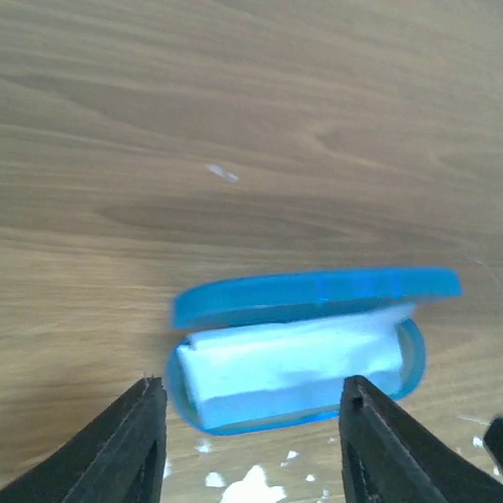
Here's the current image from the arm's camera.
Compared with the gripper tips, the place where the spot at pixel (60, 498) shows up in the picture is lower.
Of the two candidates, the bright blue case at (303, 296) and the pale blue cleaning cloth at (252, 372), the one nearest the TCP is the bright blue case.
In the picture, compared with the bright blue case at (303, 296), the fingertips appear lower.
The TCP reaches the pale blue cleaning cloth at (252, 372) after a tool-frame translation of 1 mm to the right, 90 mm down and 113 mm forward.
